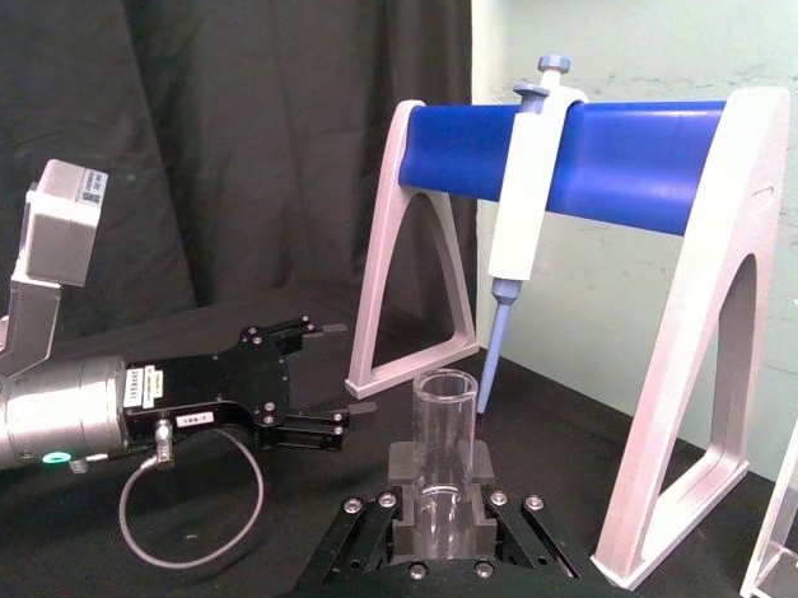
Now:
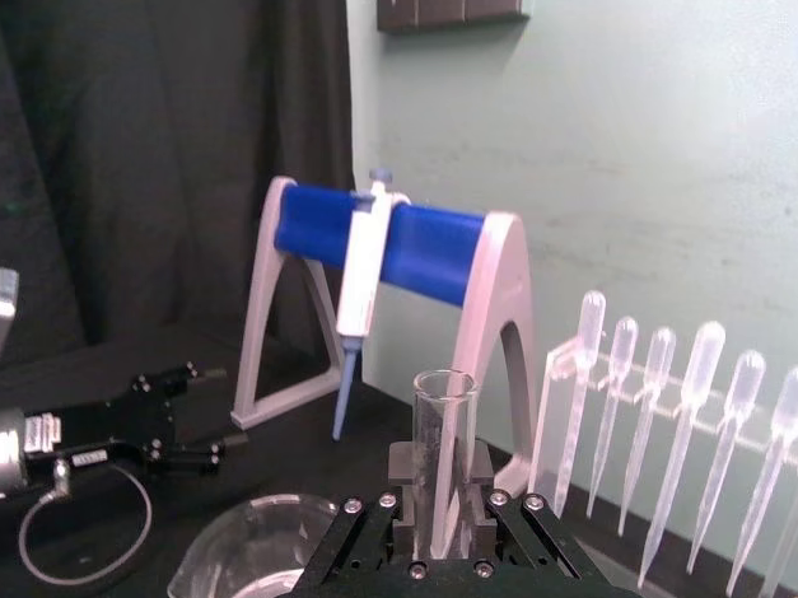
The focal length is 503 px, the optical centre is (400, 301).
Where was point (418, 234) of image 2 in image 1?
[608, 141]
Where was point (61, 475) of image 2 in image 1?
[164, 437]
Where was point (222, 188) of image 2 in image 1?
[331, 140]
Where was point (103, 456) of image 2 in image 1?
[210, 418]
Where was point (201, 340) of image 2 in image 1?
[309, 304]
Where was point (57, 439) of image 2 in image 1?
[159, 394]
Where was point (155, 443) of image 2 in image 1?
[269, 406]
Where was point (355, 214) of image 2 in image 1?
[518, 116]
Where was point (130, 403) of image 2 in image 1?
[239, 358]
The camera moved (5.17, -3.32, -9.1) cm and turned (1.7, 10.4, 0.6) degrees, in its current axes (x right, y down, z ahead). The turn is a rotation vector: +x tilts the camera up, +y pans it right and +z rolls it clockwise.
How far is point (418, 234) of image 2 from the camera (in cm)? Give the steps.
Match in image 1: (608, 141)
Lens distortion: small
Without the rotation = (608, 141) rotated by (-1.7, -10.4, -0.6) degrees = (505, 164)
Parallax in x = 505 - 418 = 87 px
Pixels from centre = 505 - 400 = 105 px
Depth = (focal length * move right - pixels from centre * move ahead) / parallax = (503 * 5.17 - 105 * (-9.1)) / 87 = (2600.51 - (-955.5)) / 87 = 3556.01 / 87 = 40.9 cm
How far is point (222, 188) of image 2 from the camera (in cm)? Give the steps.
Match in image 1: (331, 140)
Lens distortion: small
Without the rotation = (331, 140) rotated by (-1.7, -10.4, -0.6) degrees = (234, 151)
Parallax in y = 151 - 188 = -37 px
Pixels from centre = 151 - 301 = -150 px
Depth = (focal length * move down - pixels from centre * move ahead) / parallax = (503 * (-3.32) - (-150) * (-9.1)) / (-37) = (-1669.96 - 1365) / (-37) = -3034.96 / (-37) = 82.0 cm
